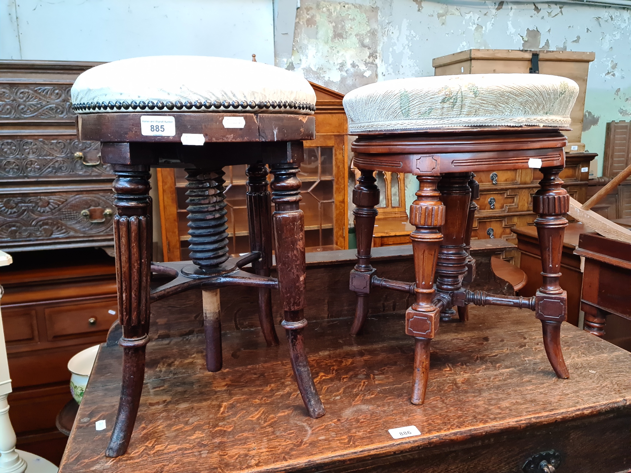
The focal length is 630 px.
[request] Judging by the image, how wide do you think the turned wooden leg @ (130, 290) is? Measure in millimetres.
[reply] Approx. 43 mm
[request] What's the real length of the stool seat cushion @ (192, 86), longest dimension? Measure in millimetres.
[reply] Approx. 324 mm
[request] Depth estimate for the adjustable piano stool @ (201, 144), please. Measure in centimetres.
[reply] Approx. 86.4 cm
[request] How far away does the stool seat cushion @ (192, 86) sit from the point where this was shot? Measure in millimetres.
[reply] Approx. 834 mm
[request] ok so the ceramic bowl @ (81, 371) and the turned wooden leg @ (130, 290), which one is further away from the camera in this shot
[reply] The ceramic bowl
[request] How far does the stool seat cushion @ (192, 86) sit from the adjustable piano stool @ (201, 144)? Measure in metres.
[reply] Approx. 0.079 m
